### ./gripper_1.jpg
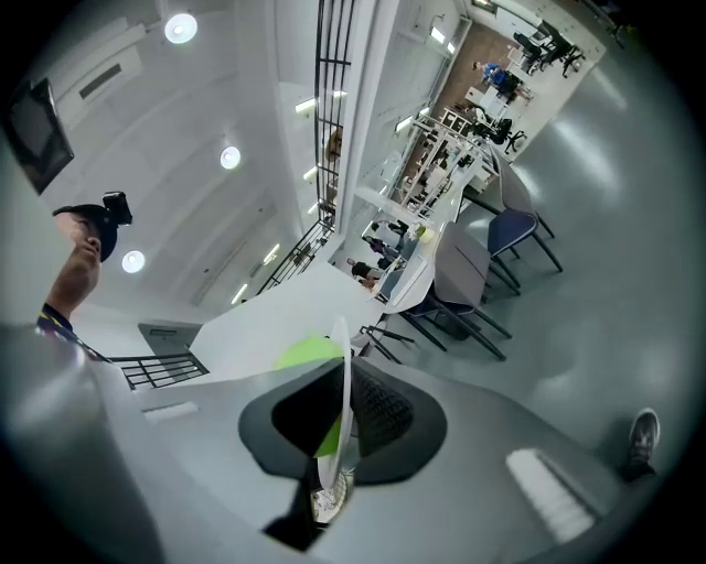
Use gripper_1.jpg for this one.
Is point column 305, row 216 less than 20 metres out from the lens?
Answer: Yes.
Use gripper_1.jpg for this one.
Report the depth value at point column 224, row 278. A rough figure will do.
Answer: 5.7 metres.
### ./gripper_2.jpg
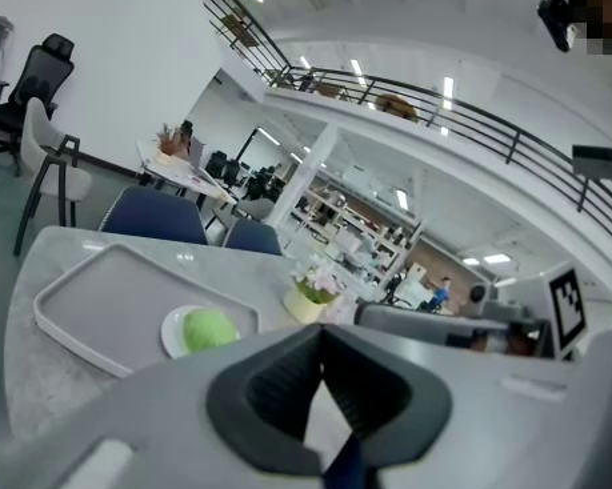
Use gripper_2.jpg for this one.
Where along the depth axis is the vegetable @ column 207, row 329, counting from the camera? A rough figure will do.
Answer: 0.3 metres.
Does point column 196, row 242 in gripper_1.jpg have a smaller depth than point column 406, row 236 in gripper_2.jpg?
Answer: No.
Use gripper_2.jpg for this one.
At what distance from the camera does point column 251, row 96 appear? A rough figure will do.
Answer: 3.8 metres.
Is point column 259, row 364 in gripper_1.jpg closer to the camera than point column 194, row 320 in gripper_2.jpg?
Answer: No.
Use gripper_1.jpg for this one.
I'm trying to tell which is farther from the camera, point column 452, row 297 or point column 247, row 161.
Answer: Point column 247, row 161.
